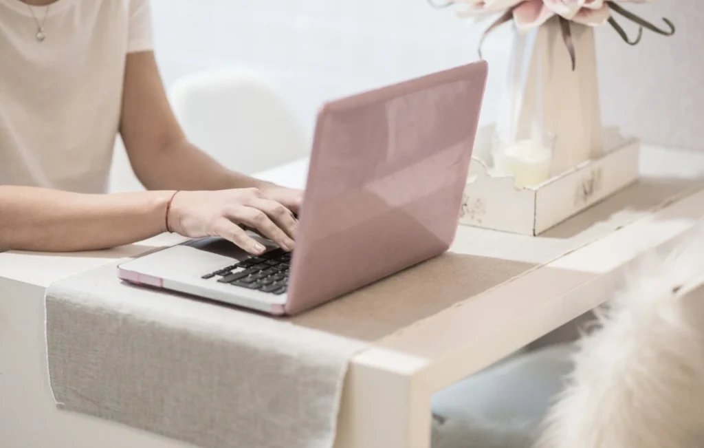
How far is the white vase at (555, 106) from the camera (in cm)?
252.1
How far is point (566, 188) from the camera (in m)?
2.41
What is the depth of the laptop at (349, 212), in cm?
211.1
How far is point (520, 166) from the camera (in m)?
2.48
